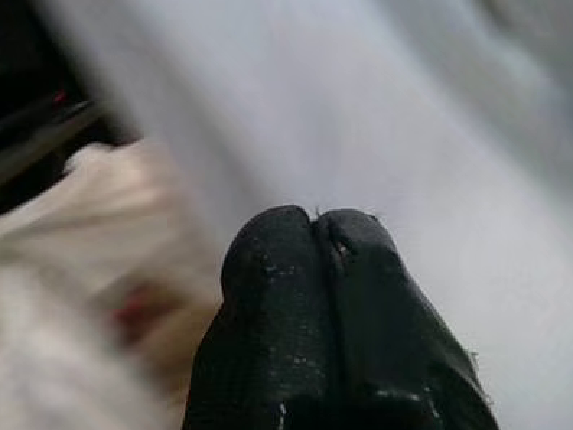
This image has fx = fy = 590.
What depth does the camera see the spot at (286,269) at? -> Its depth is about 7.3 cm.
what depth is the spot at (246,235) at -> 8.2 cm or so.
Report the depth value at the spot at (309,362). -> Around 6.1 cm.
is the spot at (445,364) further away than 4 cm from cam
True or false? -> True.
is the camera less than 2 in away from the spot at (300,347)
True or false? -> False.
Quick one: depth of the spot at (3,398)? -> Estimated at 28.1 cm.
